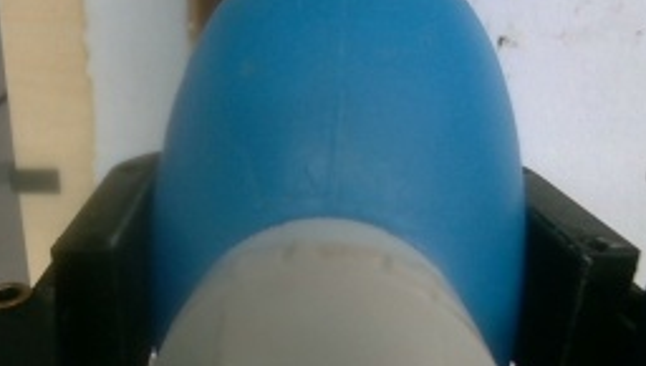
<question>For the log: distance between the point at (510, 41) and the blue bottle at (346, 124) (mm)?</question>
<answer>Estimated: 357 mm.</answer>
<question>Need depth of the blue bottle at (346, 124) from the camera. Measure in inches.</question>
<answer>It's 3.0 in away.</answer>
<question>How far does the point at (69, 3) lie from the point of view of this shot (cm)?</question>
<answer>40.2 cm, roughly.</answer>
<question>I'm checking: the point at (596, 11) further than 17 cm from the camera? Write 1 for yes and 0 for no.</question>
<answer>1</answer>
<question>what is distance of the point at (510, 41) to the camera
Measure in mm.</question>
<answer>It's roughly 396 mm from the lens.</answer>
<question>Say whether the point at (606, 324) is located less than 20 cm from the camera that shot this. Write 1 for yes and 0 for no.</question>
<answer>1</answer>
